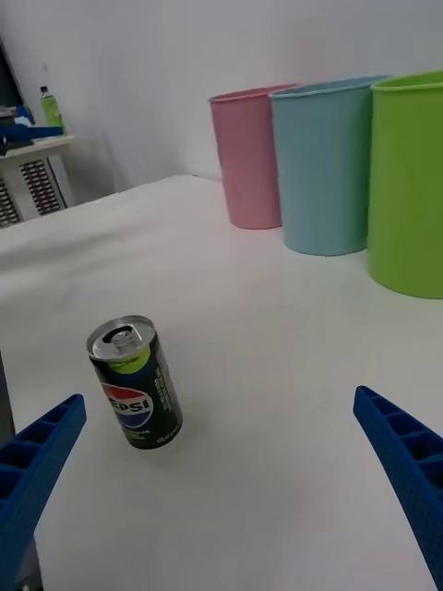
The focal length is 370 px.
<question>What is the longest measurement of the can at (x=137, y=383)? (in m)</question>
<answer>0.112 meters</answer>
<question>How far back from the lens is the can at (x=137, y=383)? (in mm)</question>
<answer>263 millimeters</answer>
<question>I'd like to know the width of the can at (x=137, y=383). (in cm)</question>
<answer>5.0 centimeters</answer>
